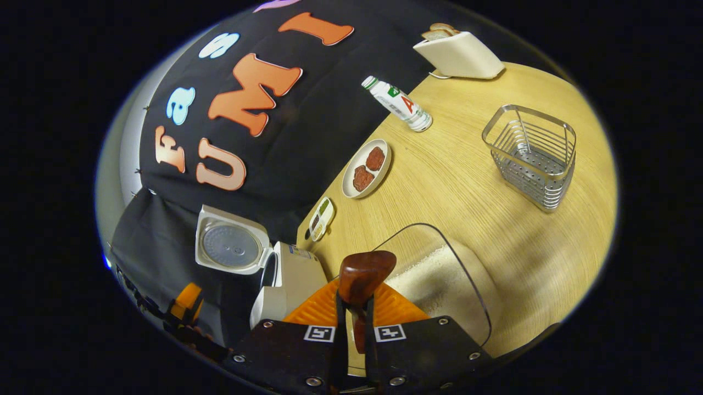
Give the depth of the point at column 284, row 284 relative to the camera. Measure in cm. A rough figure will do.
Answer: Somewhere near 30 centimeters.
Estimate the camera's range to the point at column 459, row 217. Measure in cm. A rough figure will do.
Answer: 23 centimeters from the camera.
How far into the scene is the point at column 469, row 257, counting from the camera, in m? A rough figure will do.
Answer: It's roughly 0.17 meters from the lens.
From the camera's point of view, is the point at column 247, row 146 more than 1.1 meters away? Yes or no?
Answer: No.
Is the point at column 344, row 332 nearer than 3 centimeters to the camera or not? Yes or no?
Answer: No.
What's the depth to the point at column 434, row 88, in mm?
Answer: 405 millimeters, roughly.
